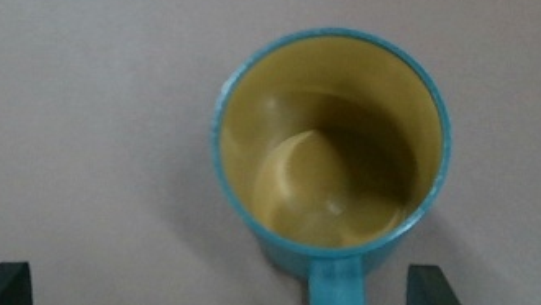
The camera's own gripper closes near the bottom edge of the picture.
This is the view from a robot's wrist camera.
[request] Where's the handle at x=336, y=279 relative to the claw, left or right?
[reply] Right for the handle at x=336, y=279.
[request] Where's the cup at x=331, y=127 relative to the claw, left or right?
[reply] Right for the cup at x=331, y=127.
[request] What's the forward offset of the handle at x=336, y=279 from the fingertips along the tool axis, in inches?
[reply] Approximately 1.8 in.
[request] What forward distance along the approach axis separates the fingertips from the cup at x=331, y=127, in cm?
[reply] About 15.5 cm.
